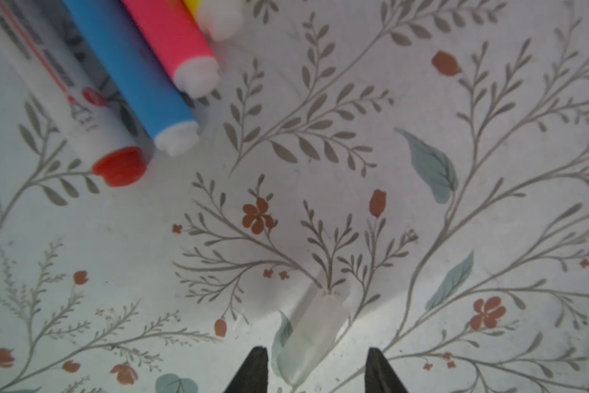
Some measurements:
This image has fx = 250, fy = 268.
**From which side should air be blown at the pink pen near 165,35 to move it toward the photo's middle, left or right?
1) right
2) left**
2) left

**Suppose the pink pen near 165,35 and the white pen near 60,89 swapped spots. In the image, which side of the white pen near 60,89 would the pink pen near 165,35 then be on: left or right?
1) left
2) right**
1) left

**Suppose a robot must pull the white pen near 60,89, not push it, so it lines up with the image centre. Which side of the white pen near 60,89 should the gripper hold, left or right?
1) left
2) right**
2) right

